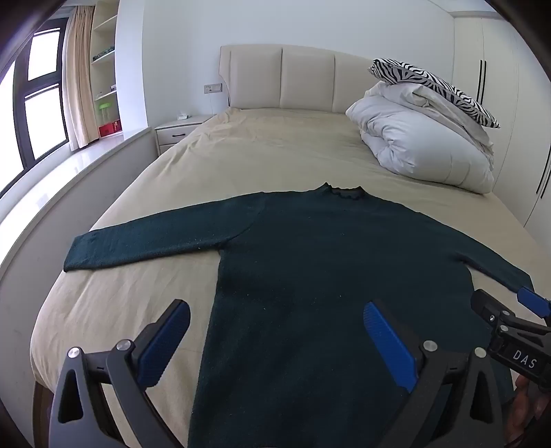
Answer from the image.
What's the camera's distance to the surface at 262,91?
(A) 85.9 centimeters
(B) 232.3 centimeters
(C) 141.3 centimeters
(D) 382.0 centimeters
C
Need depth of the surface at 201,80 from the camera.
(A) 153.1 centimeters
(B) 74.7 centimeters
A
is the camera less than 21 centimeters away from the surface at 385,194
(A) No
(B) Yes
A
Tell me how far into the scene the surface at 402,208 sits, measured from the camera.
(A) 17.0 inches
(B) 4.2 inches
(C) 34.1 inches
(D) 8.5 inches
A
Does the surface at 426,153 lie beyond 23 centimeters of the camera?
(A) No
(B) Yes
B
